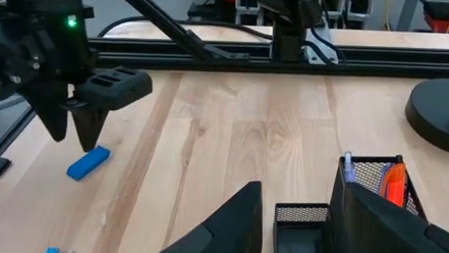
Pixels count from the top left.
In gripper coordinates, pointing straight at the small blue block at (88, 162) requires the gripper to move down.
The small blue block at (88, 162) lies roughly 35 cm from the fingertips.
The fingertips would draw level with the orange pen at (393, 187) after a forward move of 12 cm.
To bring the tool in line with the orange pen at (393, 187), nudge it right.
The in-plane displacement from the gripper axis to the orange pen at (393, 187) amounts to 8 cm right and 6 cm down.
